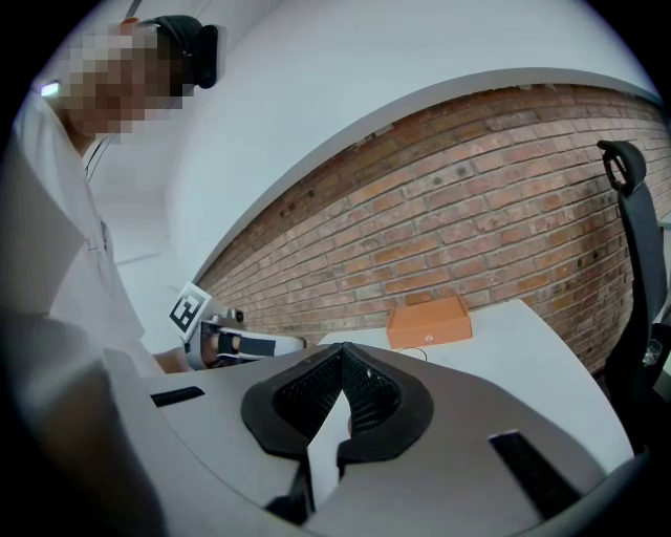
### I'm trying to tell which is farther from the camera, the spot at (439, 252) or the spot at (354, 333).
That's the spot at (354, 333).

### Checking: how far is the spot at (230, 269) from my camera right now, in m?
Maybe 1.114 m.

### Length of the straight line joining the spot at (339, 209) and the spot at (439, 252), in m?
About 0.395 m, straight-line.

